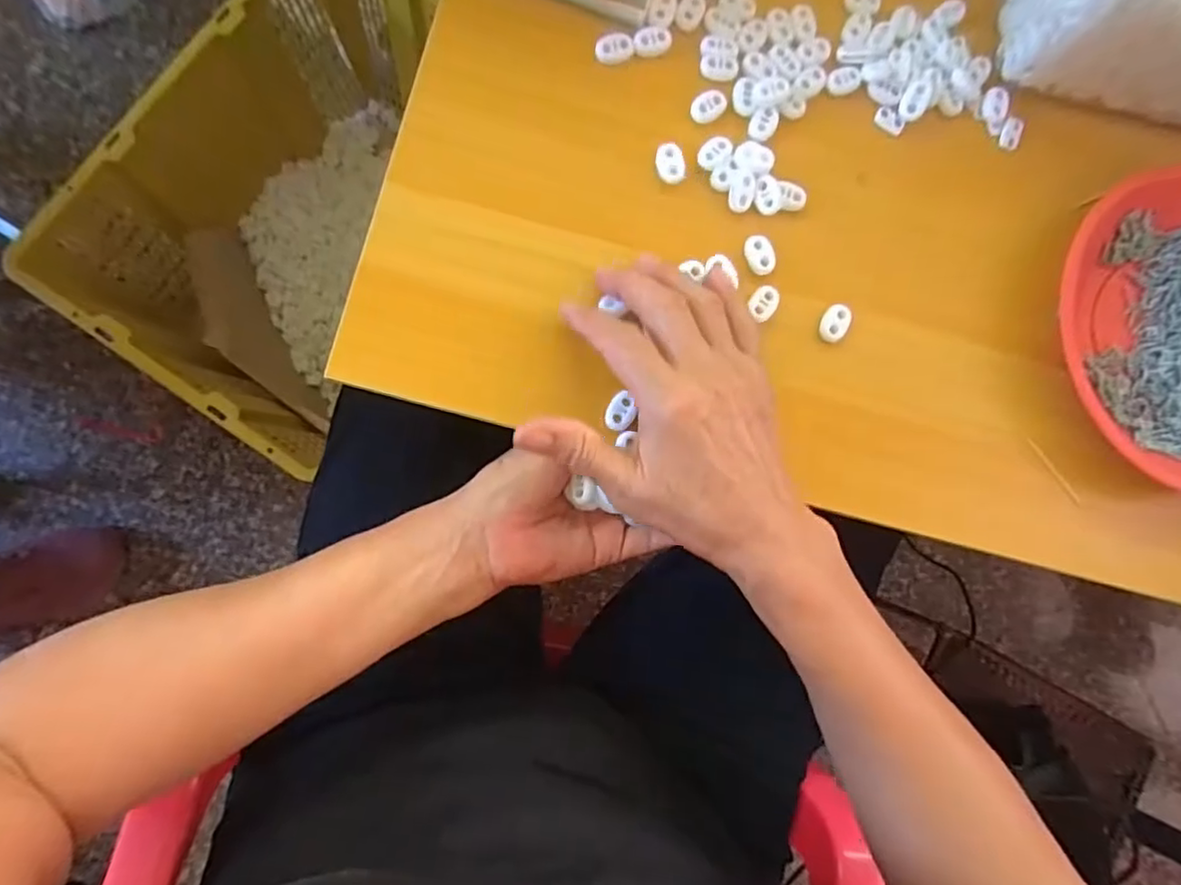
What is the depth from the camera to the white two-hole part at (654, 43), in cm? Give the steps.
Edges: (632, 41), (672, 41)
Physical span across the view: about 2.3 cm
Span in pixels = 672 - 632 = 40 px
Focal length: about 640 px
Distance = focal length * physical span / span in pixels = 640 * 2.3 / 40 = 36.8 cm
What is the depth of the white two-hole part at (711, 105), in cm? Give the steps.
Edges: (690, 106), (727, 106)
Physical span across the view: about 2.1 cm
Span in pixels = 727 - 690 = 37 px
Distance = focal length * physical span / span in pixels = 640 * 2.1 / 37 = 36.3 cm
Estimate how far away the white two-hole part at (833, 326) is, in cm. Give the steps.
Edges: (835, 304), (835, 343)
Physical span across the view: about 2.3 cm
Span in pixels = 343 - 304 = 39 px
Distance = focal length * physical span / span in pixels = 640 * 2.3 / 39 = 37.7 cm
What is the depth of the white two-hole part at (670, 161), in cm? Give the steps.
Edges: (670, 142), (670, 185)
Physical span across the view: about 2.4 cm
Span in pixels = 185 - 142 = 43 px
Distance = focal length * physical span / span in pixels = 640 * 2.4 / 43 = 35.7 cm
